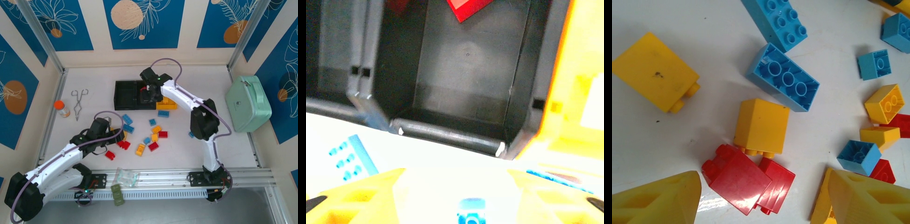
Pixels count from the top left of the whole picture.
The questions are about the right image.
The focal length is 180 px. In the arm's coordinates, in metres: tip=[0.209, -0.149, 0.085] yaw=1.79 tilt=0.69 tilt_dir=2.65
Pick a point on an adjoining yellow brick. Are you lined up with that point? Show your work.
Adjoining yellow brick: pixel (761, 126)
Going straight down, the gripper lands at: (736, 164)
Offset right in the picture ≈ 0.020 m
Offset up in the picture ≈ 0.026 m
Picture right, in the arm's axes = (cos(yaw), sin(yaw)) = (cos(1.79), sin(1.79)) = (-0.217, 0.976)
Picture up, in the arm's axes = (-sin(yaw), cos(yaw)) = (-0.976, -0.217)
Move = offset right × picture right + offset up × picture up = 0.020 × (-0.217, 0.976) + 0.026 × (-0.976, -0.217) = (-0.030, 0.014) m
New position = tip + move = (0.209, -0.149) + (-0.030, 0.014) = (0.179, -0.135) m
Distance to move = √((-0.030)² + 0.014²) = 0.033 m
Lined up (within 0.02 m)? 0.033 ≥ 0.02, so no
